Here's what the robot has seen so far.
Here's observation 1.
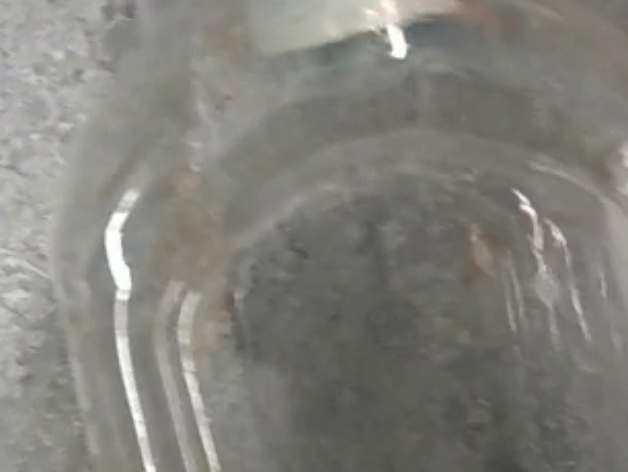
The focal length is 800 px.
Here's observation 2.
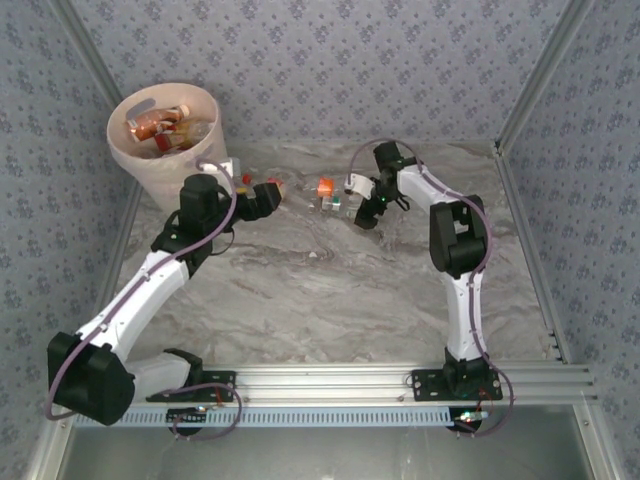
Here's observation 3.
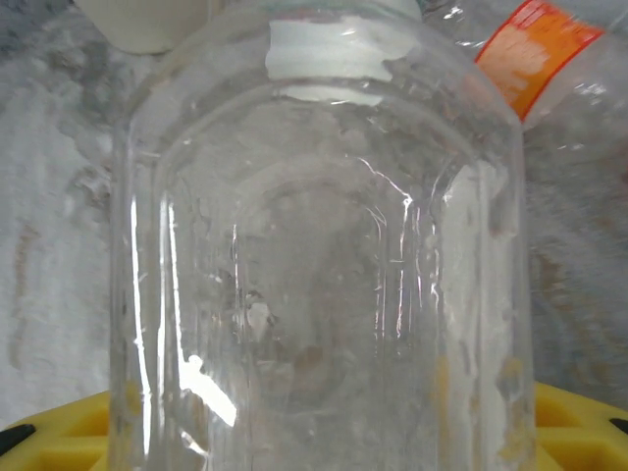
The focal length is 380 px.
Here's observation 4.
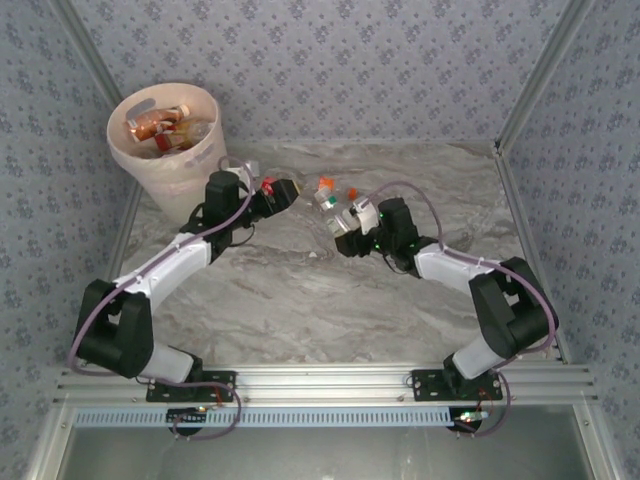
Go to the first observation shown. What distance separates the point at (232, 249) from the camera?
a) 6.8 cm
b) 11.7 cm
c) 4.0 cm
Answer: b
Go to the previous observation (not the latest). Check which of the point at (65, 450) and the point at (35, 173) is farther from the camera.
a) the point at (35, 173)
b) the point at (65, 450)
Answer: a
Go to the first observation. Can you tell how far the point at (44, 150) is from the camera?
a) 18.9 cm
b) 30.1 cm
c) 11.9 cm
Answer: c
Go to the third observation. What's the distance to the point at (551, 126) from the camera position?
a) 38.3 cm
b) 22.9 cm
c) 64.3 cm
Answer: b
